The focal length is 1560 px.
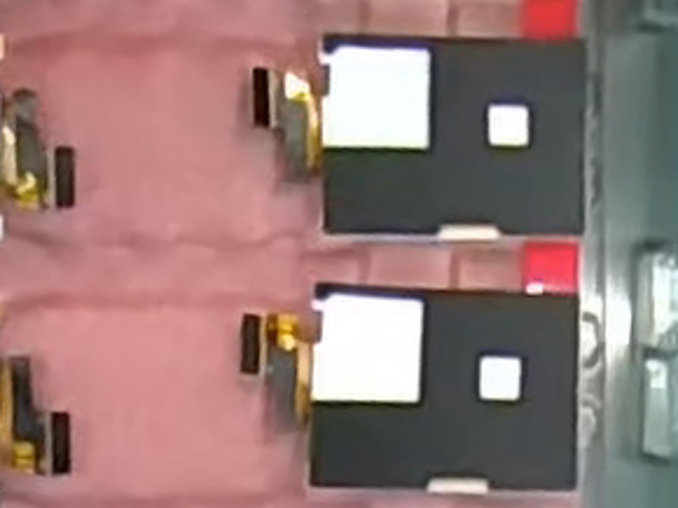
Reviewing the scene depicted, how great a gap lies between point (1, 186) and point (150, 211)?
0.03 metres

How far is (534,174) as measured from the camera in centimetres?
27.0

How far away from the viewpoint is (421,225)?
0.881 feet

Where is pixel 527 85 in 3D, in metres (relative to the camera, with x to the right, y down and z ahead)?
(0.033, -0.029, 0.270)

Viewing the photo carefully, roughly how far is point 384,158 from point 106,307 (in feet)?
0.18

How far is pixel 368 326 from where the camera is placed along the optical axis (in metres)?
0.27

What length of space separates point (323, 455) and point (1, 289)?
0.202 ft

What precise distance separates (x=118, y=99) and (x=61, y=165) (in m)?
0.01

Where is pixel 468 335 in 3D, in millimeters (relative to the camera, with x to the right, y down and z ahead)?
(22, 14, 268)

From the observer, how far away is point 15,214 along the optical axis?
26.7cm

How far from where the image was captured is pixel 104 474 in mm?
268

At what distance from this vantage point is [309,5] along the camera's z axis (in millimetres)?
274

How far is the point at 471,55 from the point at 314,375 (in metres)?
0.06

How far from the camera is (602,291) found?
28.5 cm

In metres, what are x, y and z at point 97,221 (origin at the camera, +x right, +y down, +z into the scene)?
(-0.041, -0.006, 0.270)

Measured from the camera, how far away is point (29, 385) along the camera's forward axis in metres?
0.26

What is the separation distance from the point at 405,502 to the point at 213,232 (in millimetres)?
57

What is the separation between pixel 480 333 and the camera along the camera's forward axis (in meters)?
0.27
